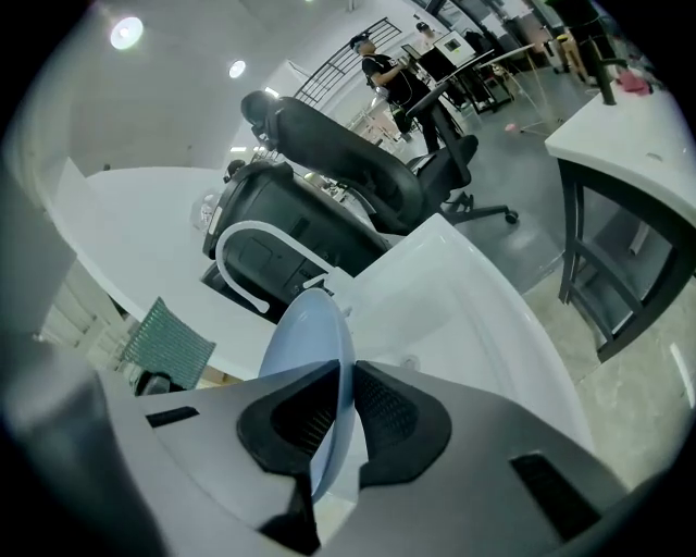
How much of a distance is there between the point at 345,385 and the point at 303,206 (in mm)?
666

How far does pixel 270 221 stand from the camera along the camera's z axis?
0.616 metres

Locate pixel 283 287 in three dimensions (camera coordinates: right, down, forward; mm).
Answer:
(-333, 49, 799)

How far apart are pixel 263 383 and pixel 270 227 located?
283mm

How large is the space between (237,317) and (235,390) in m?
0.680

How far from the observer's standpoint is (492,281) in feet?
0.618

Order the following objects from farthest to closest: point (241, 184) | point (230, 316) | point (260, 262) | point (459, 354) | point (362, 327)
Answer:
point (260, 262) > point (230, 316) > point (241, 184) > point (362, 327) > point (459, 354)

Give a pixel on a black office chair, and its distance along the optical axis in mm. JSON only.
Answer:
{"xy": [348, 152], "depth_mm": 476}

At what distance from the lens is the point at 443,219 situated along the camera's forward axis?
31.8 cm

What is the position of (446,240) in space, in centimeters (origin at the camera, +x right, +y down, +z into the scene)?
(18.9, -7.2, 28.9)

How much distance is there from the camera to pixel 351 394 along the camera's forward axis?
0.099 metres

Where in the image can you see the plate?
[317, 348]

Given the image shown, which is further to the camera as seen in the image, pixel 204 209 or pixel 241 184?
pixel 204 209

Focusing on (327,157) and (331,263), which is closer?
(327,157)

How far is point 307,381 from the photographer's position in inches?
2.99

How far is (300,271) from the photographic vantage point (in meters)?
0.745

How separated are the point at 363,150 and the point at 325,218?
12.01 inches

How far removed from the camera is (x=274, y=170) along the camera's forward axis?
574 millimetres

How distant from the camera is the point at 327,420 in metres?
0.084
